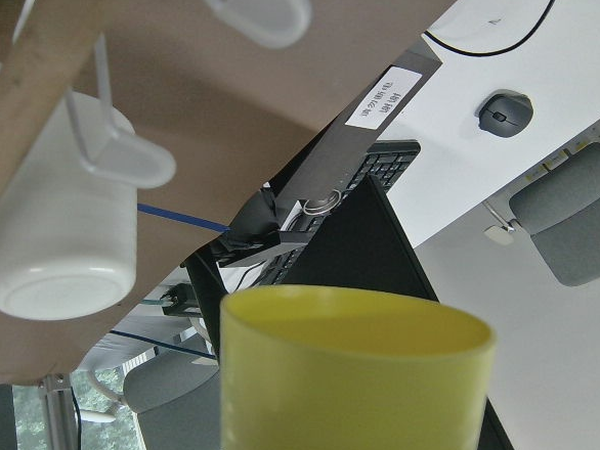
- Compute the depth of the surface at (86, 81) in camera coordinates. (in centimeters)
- Roughly 30.2cm from the viewpoint.
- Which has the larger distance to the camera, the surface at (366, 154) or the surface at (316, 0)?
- The surface at (366, 154) is the farther one.
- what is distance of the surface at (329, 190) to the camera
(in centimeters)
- Depth: 60.8cm.
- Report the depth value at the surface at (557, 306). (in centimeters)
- Looks like 204.6cm.
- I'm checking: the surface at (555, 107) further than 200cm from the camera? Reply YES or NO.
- NO
